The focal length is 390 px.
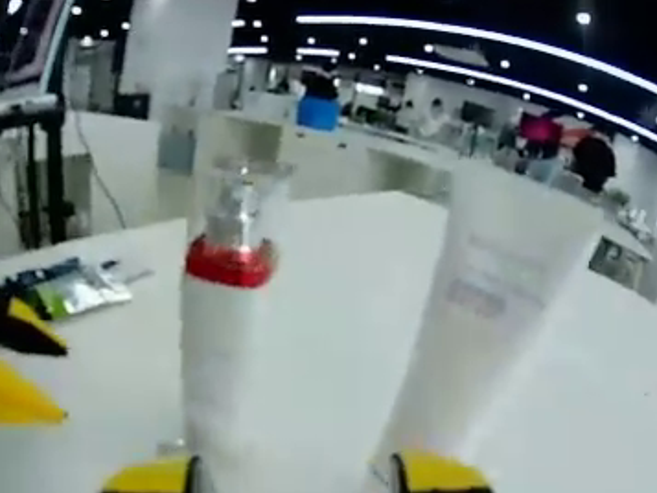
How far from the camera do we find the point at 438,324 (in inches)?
5.71

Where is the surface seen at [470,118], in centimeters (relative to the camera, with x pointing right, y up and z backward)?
(195.0, 178.0, -485.0)

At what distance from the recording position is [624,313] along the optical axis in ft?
1.95

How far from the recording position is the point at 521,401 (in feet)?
0.99

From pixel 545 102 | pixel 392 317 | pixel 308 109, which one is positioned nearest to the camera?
pixel 392 317

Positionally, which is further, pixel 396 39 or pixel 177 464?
pixel 396 39

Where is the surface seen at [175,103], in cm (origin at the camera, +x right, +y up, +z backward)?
(-159.3, 157.2, -371.4)

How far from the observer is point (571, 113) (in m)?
4.58

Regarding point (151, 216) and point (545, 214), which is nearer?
point (545, 214)

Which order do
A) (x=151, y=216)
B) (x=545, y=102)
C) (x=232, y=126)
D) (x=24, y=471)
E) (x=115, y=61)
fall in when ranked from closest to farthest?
(x=24, y=471) → (x=151, y=216) → (x=232, y=126) → (x=115, y=61) → (x=545, y=102)

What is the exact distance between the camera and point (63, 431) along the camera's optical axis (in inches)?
7.06

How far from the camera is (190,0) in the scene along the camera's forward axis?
3480mm

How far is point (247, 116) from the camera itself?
316.7cm

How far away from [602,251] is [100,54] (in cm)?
564.1

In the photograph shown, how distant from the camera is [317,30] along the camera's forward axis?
5164mm

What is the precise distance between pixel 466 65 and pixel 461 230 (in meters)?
5.91

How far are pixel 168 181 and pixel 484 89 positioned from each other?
451.2cm

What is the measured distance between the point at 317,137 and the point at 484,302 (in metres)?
2.72

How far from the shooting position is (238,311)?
0.529 ft

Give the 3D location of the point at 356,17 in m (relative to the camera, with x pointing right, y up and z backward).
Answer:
(0.424, 3.082, -4.509)

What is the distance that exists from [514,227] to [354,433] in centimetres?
18.6

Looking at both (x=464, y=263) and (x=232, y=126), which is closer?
(x=464, y=263)

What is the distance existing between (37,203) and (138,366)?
150.0 cm
